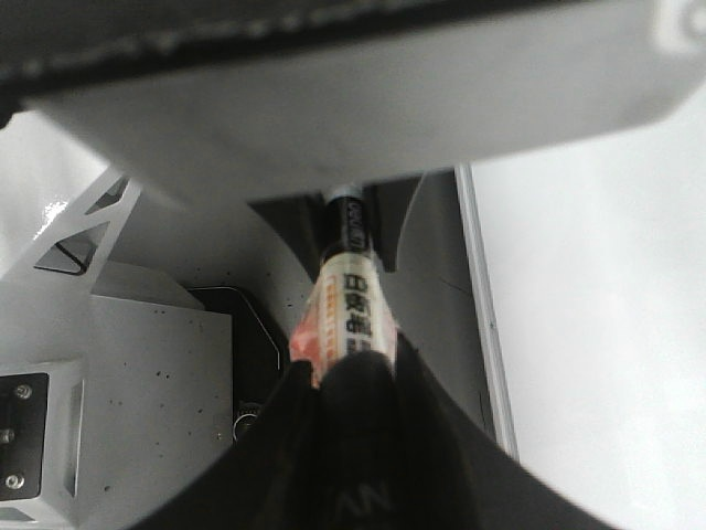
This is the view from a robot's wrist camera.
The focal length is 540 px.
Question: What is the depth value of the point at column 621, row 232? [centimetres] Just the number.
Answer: 36.4

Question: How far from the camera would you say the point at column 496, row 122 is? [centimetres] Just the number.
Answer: 7.2

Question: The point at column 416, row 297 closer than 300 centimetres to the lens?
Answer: Yes.

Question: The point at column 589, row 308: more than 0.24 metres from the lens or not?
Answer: Yes.

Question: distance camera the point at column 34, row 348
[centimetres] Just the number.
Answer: 47.7

